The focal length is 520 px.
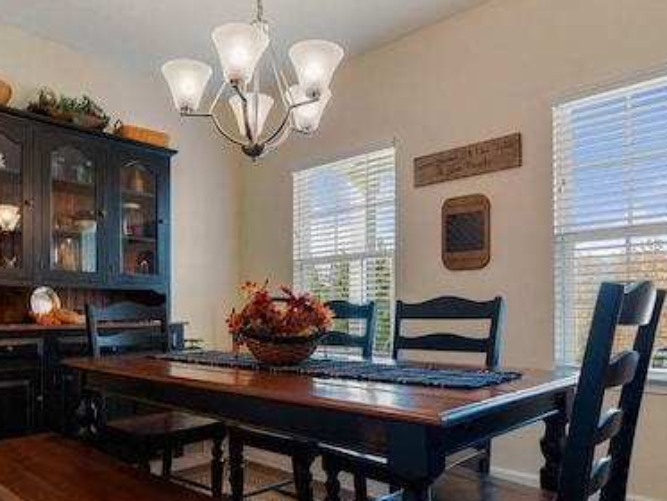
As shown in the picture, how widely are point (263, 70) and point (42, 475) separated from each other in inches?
132

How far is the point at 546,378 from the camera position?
166cm

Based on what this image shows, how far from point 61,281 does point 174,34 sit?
1.79 m

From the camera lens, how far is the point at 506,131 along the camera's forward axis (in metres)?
3.30

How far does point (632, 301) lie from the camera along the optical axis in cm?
120

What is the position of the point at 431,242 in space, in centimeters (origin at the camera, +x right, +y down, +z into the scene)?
(61, -4, 353)

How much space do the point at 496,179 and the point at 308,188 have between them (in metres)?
1.48

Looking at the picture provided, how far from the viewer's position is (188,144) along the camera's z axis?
4268mm

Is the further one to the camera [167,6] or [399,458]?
[167,6]

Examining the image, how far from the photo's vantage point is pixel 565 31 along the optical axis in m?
3.17

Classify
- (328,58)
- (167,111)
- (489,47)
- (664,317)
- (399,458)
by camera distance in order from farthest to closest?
(167,111), (489,47), (664,317), (328,58), (399,458)

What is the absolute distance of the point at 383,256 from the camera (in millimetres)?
3773

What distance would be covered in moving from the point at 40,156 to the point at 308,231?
2.04 m

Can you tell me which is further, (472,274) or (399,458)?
(472,274)

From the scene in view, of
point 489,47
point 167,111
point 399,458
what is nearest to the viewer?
point 399,458

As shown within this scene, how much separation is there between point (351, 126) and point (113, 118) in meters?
1.76

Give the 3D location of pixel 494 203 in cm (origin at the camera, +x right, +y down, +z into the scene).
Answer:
(92, -27, 331)

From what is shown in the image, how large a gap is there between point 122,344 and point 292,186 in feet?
7.59

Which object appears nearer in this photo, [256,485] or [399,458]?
[399,458]

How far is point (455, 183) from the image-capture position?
345 centimetres

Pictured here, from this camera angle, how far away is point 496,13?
3.40m

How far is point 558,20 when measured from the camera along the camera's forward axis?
3194mm

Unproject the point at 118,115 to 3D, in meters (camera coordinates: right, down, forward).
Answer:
(-1.61, -1.01, 3.77)
